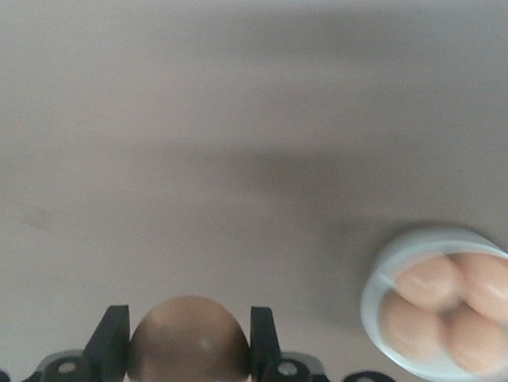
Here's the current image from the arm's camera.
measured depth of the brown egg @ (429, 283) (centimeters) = 30.0
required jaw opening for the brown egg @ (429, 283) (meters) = 0.042
